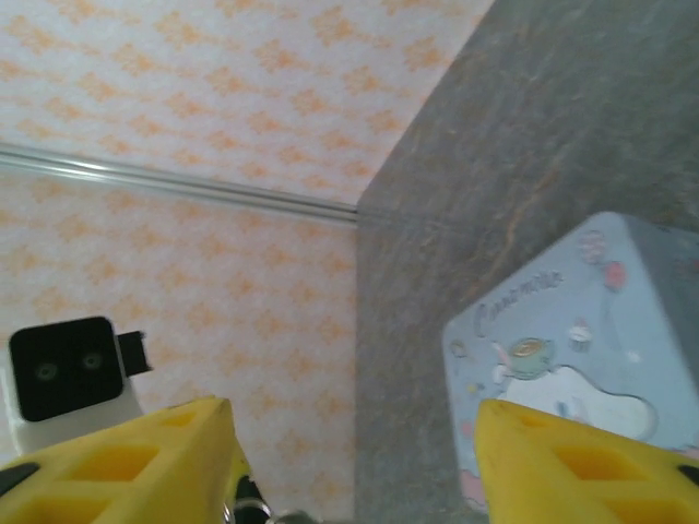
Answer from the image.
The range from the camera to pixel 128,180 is 813 millimetres.
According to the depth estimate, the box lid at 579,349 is 208 millimetres from the camera.
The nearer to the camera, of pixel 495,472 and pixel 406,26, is pixel 495,472.
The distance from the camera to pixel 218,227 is 859 millimetres.
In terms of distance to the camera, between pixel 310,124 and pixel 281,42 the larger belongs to pixel 310,124.
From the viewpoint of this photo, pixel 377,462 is 617 millimetres away.
